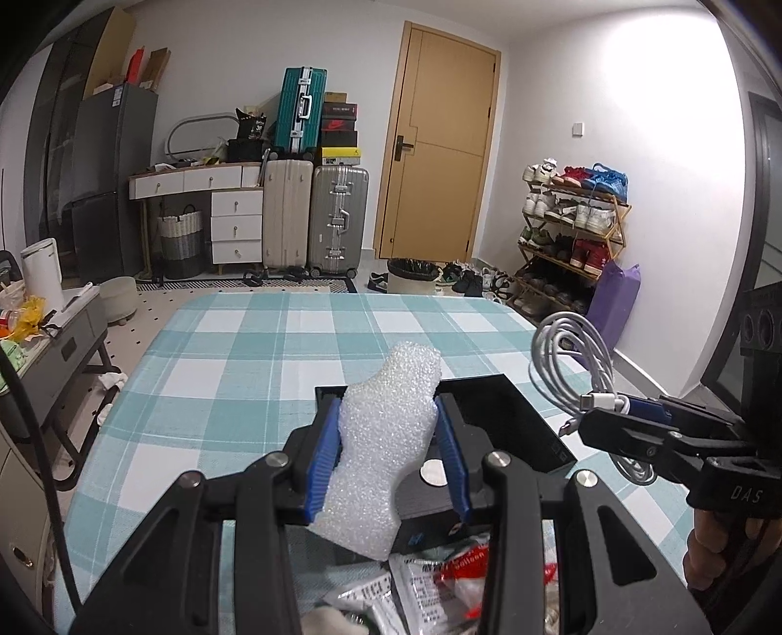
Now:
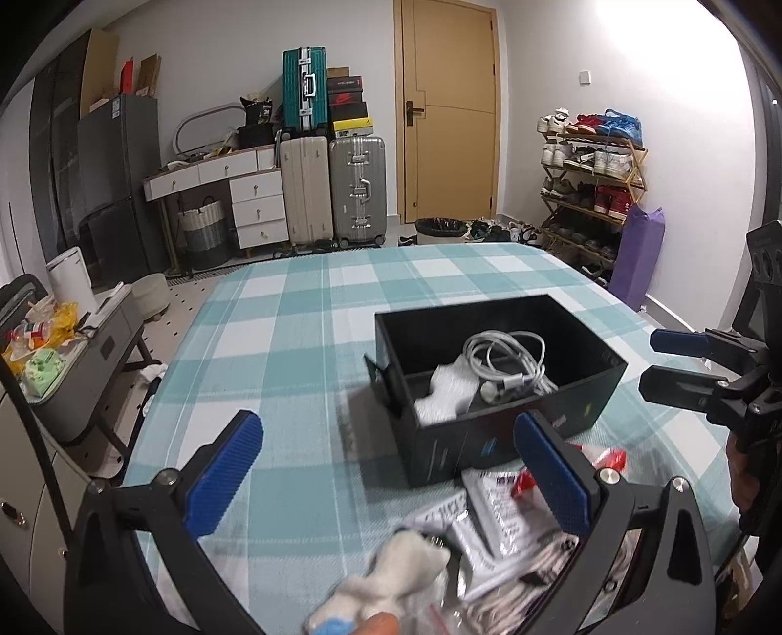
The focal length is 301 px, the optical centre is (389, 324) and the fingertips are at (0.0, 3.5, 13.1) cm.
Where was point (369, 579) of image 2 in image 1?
out of view
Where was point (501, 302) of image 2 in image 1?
[454, 384]
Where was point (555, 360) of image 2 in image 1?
[504, 441]
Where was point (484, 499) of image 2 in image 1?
[408, 585]
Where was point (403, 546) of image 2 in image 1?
[323, 622]
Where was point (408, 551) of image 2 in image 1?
[326, 627]
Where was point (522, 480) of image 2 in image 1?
[447, 570]
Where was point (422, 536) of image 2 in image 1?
[342, 613]
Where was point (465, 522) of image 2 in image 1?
[387, 602]
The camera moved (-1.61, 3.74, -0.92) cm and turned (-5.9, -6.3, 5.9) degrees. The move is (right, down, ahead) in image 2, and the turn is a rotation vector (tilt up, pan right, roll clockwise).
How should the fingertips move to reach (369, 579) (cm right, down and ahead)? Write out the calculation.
Match in image 1: out of view, so can't triangulate
Depth by eye ≈ 11.7 cm
Right of the camera ≈ -1.1 cm
Down from the camera ≈ 13.6 cm
Offset = (right, down, depth) - fingertips = (-1.1, 13.6, 11.7) - (0.0, 3.5, 13.1) = (-1.1, 10.1, -1.4) cm
Between the fingers? no
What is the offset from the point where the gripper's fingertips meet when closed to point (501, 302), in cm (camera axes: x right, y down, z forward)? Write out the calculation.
Match in image 1: (454, 384)
Lens distortion: small
Corrected for the turn = (454, 384) rotated by (5.9, 6.3, -5.9) degrees = (493, 345)
Disparity in y = 345 - 302 = 43 px
Pixels from centre = 345 - 324 = 21 px
Depth = (focal length · move down - pixels from centre · move ahead) / disparity = (301 · 3.74 - 21 · (-0.92)) / 43 = (1125.74 - (-19.32)) / 43 = 1145.06 / 43 = 26.6 cm
Right of the camera ≈ 10.5 cm
Down from the camera ≈ -2.1 cm
Offset = (right, down, depth) - fingertips = (10.5, -2.1, 26.6) - (0.0, 3.5, 13.1) = (10.5, -5.6, 13.5) cm
Between the fingers? no
